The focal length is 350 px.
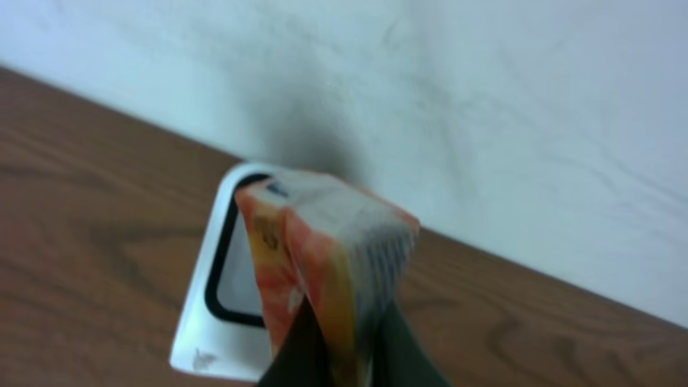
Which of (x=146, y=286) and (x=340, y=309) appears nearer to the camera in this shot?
(x=340, y=309)

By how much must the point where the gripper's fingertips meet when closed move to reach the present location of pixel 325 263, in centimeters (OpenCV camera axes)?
(-0.3, -2.0, -2.0)

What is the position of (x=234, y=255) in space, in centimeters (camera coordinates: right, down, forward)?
(-5.9, 3.5, 19.3)

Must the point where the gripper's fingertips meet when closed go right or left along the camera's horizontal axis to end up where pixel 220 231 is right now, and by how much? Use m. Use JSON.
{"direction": "left", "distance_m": 0.066}

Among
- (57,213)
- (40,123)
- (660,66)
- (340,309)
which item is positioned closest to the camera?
(340,309)

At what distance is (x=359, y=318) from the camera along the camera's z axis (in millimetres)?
76

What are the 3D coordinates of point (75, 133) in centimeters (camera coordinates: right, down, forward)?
(-20.3, -4.5, 26.5)

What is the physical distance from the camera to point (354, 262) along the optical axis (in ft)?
0.246

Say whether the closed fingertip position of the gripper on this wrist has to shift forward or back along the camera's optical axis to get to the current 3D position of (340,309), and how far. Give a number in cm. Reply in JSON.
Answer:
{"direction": "back", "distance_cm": 2.1}

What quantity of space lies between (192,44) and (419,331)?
11.07 inches

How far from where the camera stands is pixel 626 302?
0.431 m

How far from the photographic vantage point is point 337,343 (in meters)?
0.075

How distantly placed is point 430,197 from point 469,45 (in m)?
0.147

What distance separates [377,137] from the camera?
0.261m

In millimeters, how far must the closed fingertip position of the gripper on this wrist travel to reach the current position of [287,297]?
17

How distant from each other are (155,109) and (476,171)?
0.258 metres

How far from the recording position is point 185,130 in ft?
0.944

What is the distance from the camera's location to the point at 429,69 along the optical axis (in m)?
0.208

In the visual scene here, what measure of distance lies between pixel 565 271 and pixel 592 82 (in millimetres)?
267

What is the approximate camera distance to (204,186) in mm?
286

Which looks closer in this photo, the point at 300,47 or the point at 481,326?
the point at 300,47

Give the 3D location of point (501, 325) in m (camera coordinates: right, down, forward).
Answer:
(0.158, 0.131, 0.341)

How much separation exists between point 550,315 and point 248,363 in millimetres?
338

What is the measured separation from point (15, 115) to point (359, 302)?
0.312 m

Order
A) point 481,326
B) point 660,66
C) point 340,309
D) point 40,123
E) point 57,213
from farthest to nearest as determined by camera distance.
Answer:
point 481,326
point 40,123
point 57,213
point 660,66
point 340,309

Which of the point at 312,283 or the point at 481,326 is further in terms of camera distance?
the point at 481,326

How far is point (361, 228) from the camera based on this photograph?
8.2 cm
